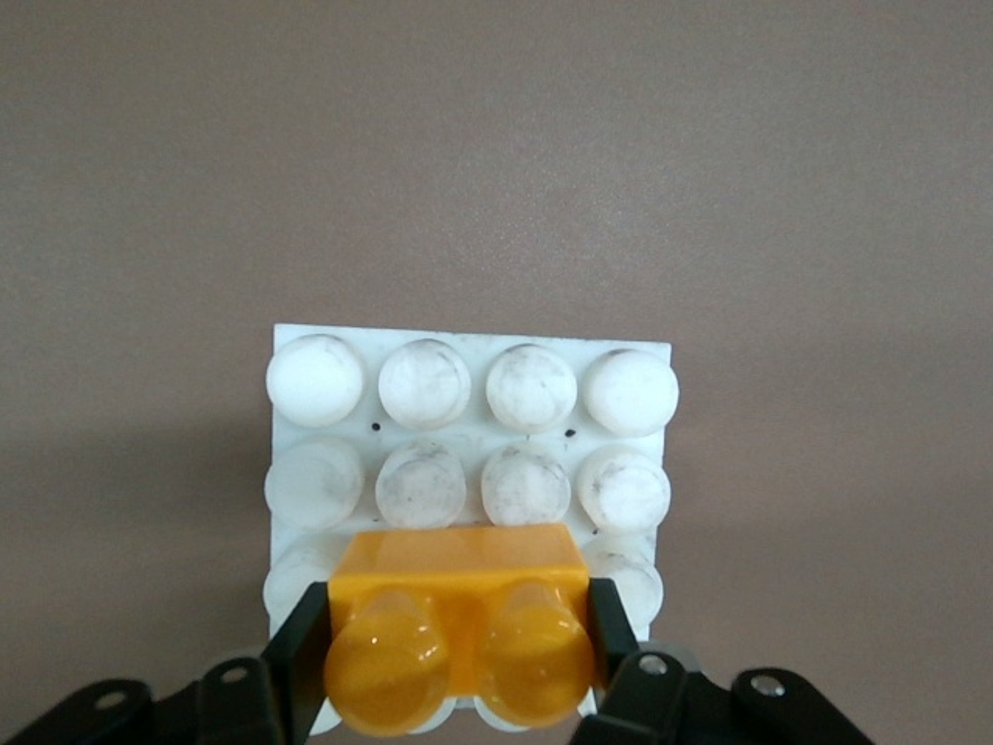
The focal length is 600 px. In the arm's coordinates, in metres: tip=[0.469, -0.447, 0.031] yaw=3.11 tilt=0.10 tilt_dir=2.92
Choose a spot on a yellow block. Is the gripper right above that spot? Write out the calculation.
Yellow block: at (461, 627)
Where the gripper would land: (463, 606)
Gap right in the image: about -0.001 m
Gap up in the image: about 0.004 m
Image right, in the arm's axes = (cos(yaw), sin(yaw)) = (cos(3.11), sin(3.11)) = (-1.000, 0.032)
Image up, in the arm's axes = (-sin(yaw), cos(yaw)) = (-0.032, -1.000)
Move = gap right * image right + gap up * image up = -0.001 * (-1.000, 0.032) + 0.004 * (-0.032, -1.000) = (0.001, -0.004) m
Target = tip + move = (0.469, -0.447) + (0.001, -0.004) = (0.470, -0.451) m
Length of the move = sqrt(0.001^2 + (-0.004)^2) = 0.004 m
Lined up (within 0.02 m)? 0.004 < 0.02, so yes
